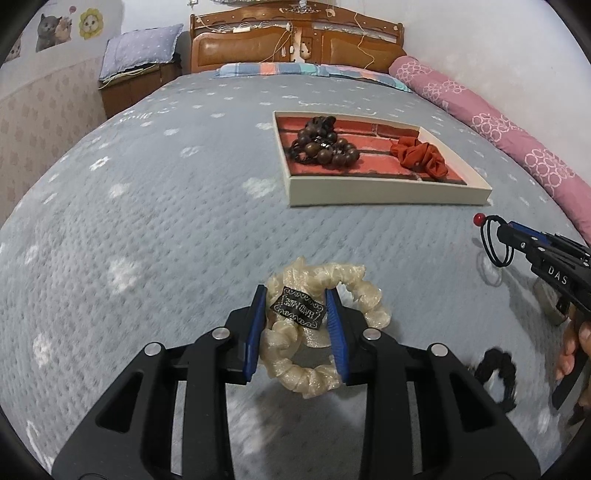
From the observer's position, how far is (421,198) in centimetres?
25.1

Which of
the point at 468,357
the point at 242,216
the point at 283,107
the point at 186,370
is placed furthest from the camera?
the point at 283,107

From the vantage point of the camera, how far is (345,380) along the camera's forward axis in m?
0.062

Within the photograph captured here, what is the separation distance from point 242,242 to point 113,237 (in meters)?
0.143

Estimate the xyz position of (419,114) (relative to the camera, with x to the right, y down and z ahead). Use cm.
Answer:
(46.7, -45.4, 67.9)

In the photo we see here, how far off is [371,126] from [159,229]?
42.1 cm

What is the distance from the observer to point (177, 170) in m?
0.278

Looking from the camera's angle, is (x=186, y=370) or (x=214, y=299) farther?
(x=214, y=299)

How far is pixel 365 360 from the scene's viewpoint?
0.065 meters

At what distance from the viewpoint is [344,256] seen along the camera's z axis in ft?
0.639

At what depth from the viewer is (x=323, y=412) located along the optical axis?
0.350 feet

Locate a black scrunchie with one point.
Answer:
(498, 366)

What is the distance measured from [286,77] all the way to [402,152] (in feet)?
3.383

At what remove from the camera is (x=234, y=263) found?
18.2 centimetres

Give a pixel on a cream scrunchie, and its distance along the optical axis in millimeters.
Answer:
(354,291), 112 millimeters

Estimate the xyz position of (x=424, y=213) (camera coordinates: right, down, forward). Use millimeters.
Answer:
(158, -27, 247)

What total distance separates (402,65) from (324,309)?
6.181 feet

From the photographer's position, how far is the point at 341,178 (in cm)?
21.8

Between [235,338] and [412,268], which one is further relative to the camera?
[412,268]
